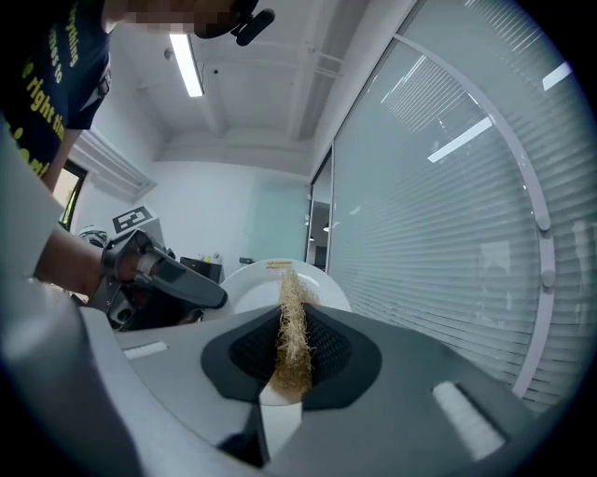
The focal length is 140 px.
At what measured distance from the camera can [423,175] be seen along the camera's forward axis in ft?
1.22

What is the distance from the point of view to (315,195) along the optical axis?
88.97 inches

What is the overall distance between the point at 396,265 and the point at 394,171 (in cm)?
40.3

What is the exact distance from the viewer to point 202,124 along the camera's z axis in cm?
203.6

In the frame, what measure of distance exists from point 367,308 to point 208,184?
8.237 ft

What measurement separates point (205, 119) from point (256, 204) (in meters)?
1.89

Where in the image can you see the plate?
(253, 282)

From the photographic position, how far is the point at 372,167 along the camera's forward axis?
0.68 metres

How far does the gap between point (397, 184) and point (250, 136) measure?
2850 millimetres

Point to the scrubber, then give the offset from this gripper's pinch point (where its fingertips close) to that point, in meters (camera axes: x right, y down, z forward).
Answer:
[292, 322], offset (0.003, 0.008, -0.021)

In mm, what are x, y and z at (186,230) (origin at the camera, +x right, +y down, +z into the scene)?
(-1685, -50, 1793)

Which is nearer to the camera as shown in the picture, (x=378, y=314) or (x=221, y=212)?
(x=378, y=314)

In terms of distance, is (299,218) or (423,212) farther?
(299,218)

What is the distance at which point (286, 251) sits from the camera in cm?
200.4

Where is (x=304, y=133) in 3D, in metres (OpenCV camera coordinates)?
(0.138, -2.011, 2.456)

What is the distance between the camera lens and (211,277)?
1.53 meters

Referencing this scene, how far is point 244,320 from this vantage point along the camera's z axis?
0.07 meters

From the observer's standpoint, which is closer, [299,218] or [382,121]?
[382,121]

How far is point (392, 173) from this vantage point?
531mm
